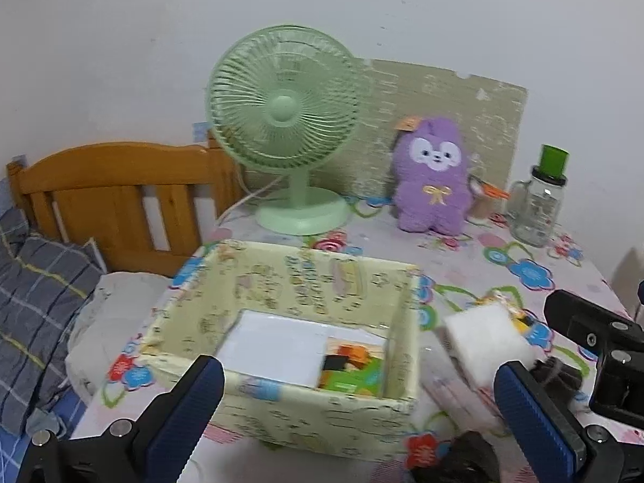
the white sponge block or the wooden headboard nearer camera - The white sponge block.
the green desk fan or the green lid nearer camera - The green desk fan.
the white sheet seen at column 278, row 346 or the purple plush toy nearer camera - The white sheet.
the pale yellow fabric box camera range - 31.1 cm.
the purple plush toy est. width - 12.4 cm.
